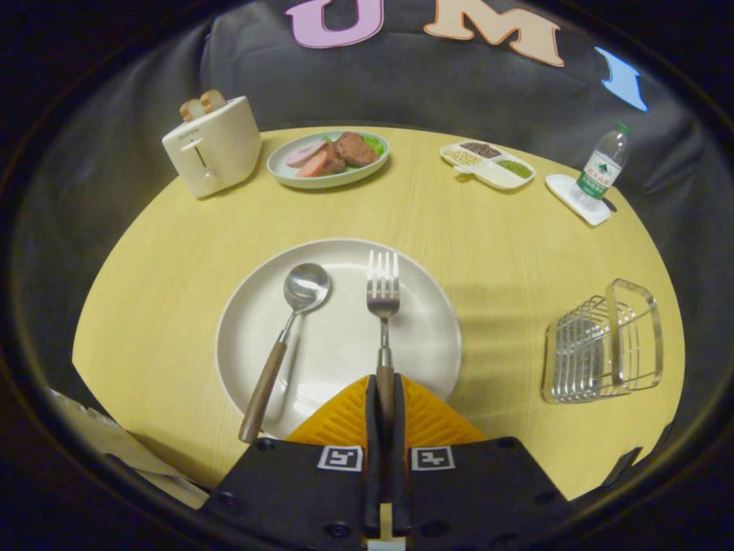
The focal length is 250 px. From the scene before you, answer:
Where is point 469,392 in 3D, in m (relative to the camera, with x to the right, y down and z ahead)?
(0.091, 0.122, 0.192)

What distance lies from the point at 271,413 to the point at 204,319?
0.152 meters

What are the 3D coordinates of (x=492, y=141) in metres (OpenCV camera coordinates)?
(0.312, -0.403, 0.500)

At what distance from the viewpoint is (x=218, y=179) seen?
35.0 centimetres

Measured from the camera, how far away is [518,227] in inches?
11.71

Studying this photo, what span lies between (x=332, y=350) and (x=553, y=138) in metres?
0.720

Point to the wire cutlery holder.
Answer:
(602,345)

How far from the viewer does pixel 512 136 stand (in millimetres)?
461

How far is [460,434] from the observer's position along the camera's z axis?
75 mm

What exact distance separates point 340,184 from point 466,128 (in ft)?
1.390

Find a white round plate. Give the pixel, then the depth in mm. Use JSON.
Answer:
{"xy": [423, 337], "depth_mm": 213}

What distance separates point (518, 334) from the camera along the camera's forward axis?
0.218 meters

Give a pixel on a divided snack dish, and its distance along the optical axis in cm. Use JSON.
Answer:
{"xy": [488, 163], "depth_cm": 37.2}

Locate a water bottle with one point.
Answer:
[602,164]

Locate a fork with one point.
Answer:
[384,295]

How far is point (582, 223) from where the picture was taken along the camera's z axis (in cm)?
30.1

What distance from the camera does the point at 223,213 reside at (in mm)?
354

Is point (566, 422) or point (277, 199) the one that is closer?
point (566, 422)

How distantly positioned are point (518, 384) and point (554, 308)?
11.3 centimetres

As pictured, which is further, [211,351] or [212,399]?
[211,351]

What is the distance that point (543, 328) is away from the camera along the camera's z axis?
8.54 inches

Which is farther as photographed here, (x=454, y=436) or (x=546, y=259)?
(x=546, y=259)

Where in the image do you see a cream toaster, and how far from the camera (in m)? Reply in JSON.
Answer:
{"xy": [212, 145], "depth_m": 0.288}
